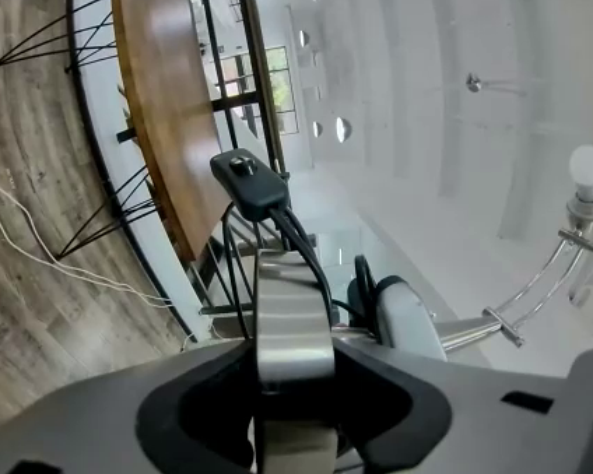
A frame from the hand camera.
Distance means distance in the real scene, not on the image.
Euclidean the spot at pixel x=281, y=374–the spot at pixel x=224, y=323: 187 centimeters
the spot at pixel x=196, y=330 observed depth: 155 centimeters
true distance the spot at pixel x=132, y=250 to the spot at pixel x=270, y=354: 143 centimeters
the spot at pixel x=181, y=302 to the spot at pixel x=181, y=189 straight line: 124 centimeters
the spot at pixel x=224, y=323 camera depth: 170 centimeters
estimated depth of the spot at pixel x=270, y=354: 8 centimeters
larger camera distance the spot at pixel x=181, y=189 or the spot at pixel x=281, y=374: the spot at pixel x=181, y=189
